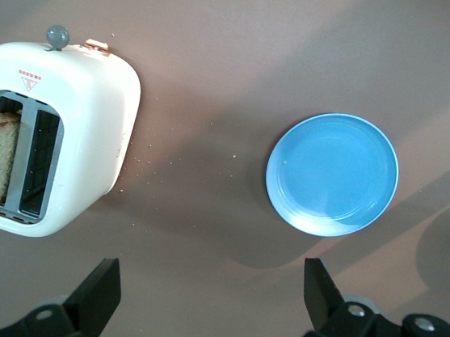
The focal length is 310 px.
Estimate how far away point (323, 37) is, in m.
0.451
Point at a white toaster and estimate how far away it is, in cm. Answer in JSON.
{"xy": [74, 94], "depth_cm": 32.3}
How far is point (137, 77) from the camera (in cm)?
46.4
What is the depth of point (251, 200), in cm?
52.0
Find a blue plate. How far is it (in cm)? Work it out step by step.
Position in the image: (333, 169)
Endpoints: (266, 174), (397, 174)
Apparent size = 397 - 266 = 131 px
Actual size ≈ 20.0 cm
Depth = focal length * actual size / apparent size = 310 * 20.0 / 131 = 47.3 cm
